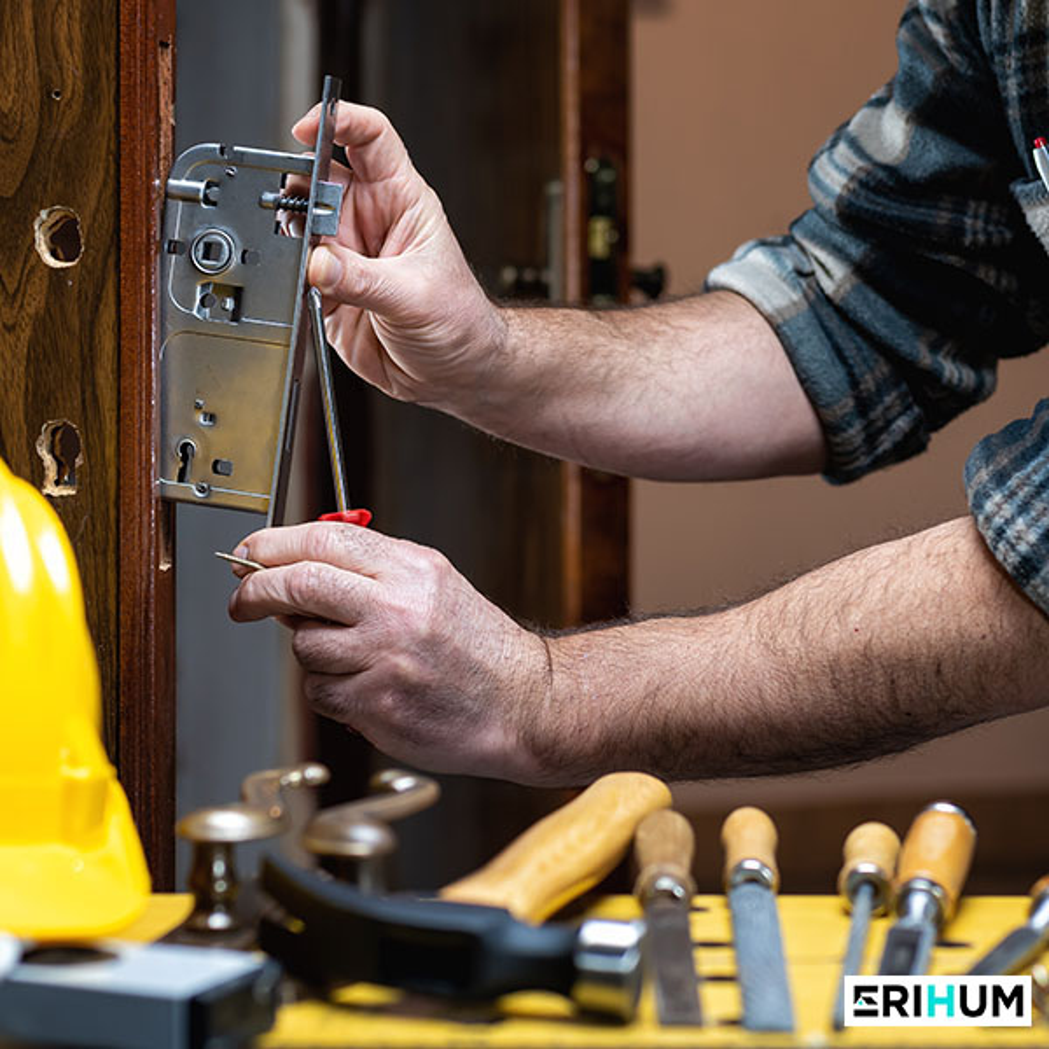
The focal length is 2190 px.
In camera coordinates, the mortise lock body @ x=236, y=315 has a depth of 91.1 cm.
From the look of it, the metal rod @ x=329, y=401 is 94.9 cm from the camera.
In this image, the depth of the spot at x=474, y=759 is roughly 97.0 cm.
The z-distance from the camera to the spot at x=395, y=305 is 101.2 cm.
